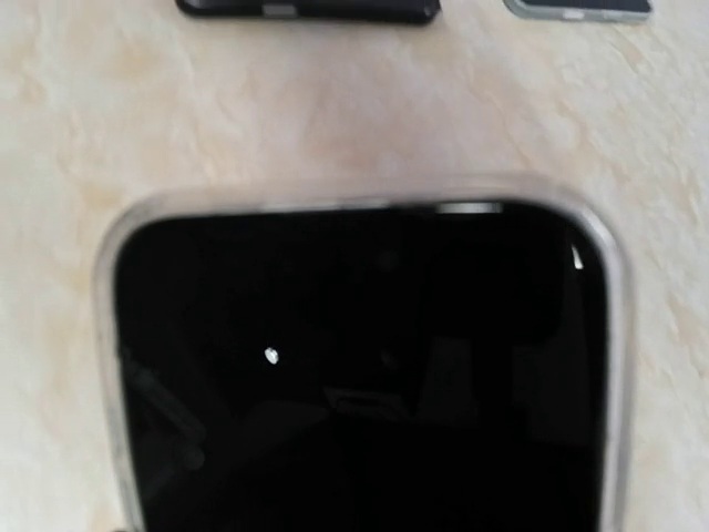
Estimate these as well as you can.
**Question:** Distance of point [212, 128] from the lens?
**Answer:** 25 centimeters

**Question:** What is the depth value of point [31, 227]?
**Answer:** 21 centimeters

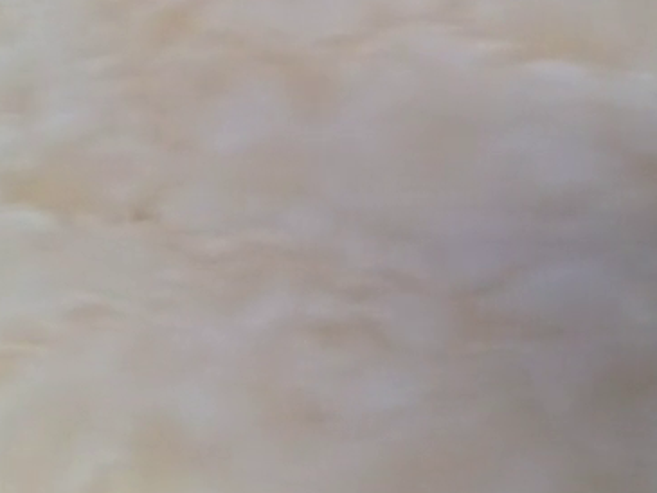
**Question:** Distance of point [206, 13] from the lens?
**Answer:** 26 centimeters

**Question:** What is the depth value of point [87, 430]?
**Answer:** 22 centimeters

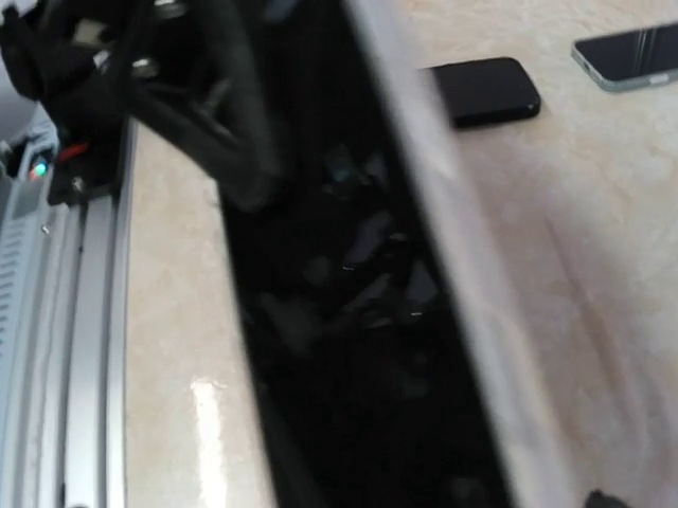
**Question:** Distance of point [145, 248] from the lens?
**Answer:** 39 centimeters

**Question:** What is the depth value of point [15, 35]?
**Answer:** 36 centimeters

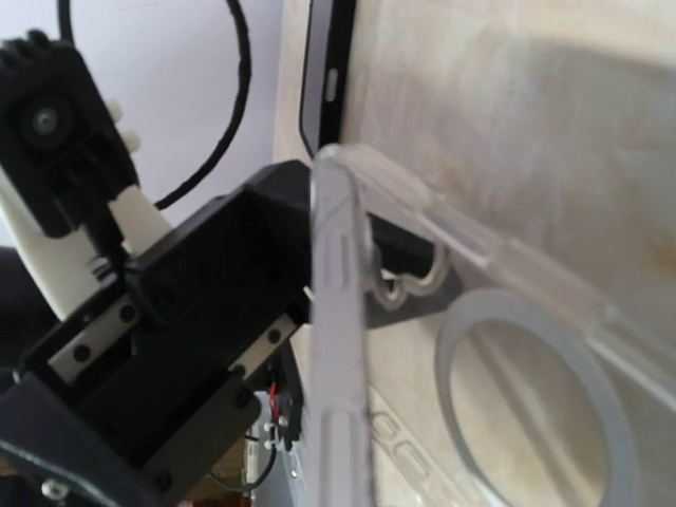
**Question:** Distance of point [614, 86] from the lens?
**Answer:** 10 centimeters

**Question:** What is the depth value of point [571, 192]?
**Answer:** 12 centimeters

